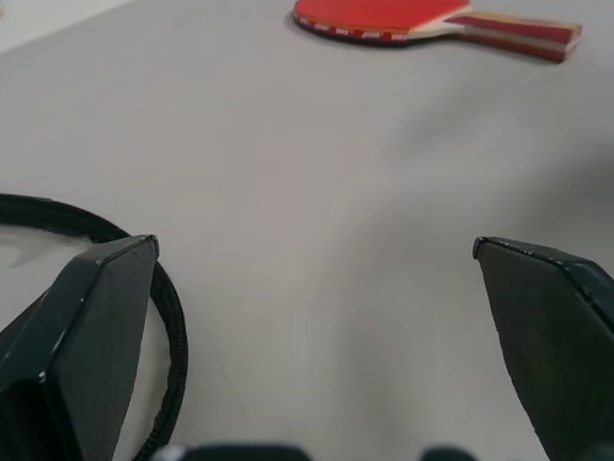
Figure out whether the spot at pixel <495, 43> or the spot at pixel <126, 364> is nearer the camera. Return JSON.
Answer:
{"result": "spot at pixel <126, 364>"}
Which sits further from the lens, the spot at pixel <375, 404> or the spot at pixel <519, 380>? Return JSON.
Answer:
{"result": "spot at pixel <375, 404>"}
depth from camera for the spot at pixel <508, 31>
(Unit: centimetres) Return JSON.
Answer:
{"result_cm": 38.0}
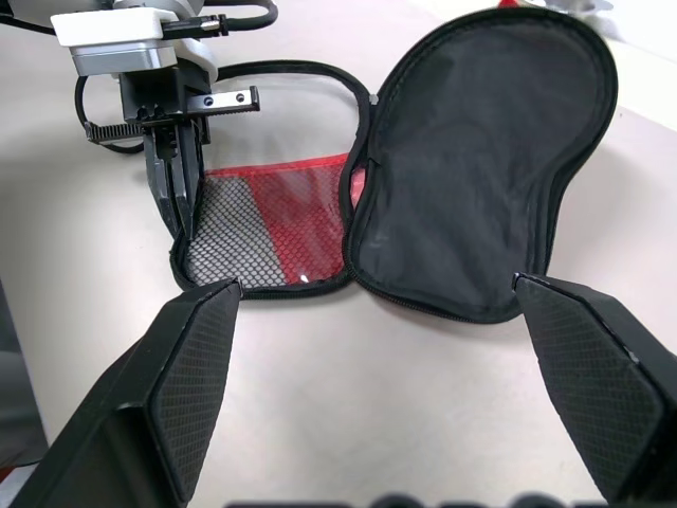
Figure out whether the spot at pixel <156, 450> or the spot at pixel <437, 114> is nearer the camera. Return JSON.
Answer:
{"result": "spot at pixel <156, 450>"}
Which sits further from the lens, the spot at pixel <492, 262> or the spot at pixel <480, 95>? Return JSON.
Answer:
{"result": "spot at pixel <480, 95>"}
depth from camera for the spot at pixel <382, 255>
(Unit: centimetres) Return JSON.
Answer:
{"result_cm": 25.2}
